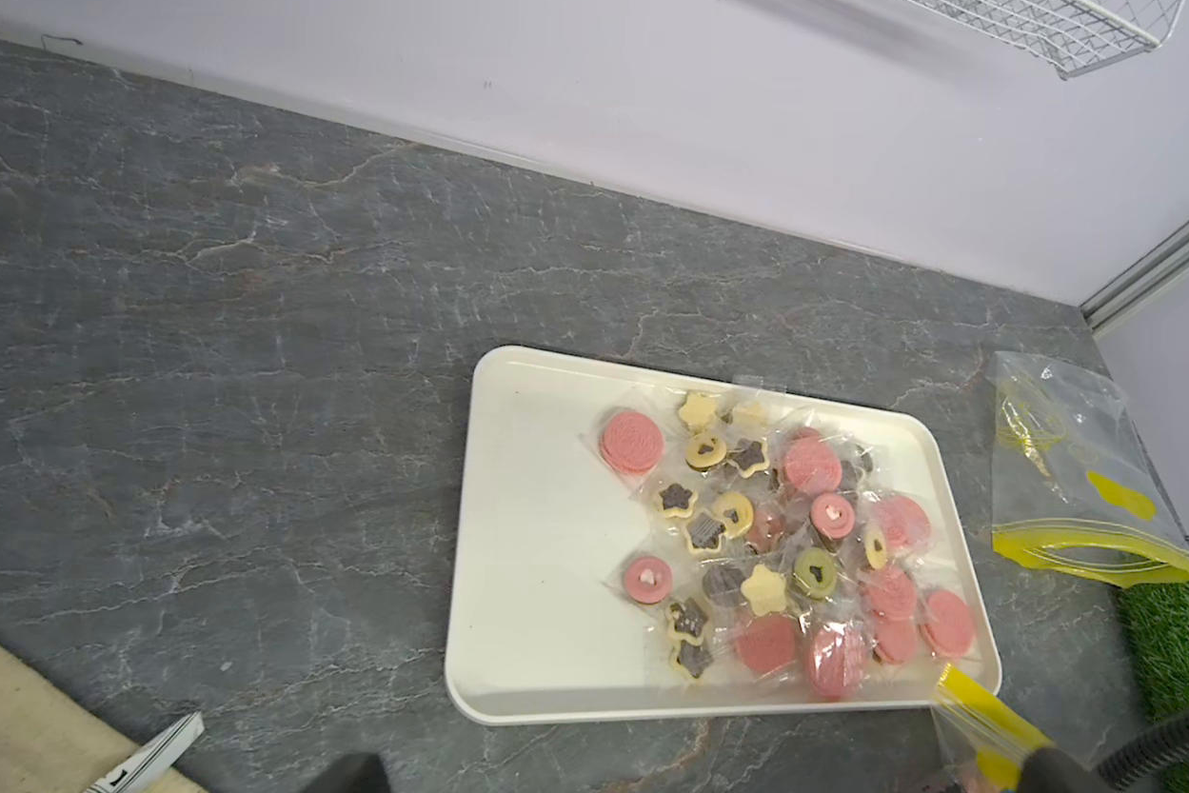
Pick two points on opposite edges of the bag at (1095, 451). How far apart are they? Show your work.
Real size ≈ 20.0 cm
Endpoints: (1094, 374), (1097, 580)
Apparent size = √((1097 - 1094)² + (580 - 374)²) = 206 px
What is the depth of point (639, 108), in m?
0.555
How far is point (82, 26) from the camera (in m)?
0.457
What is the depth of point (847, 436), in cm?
54.6
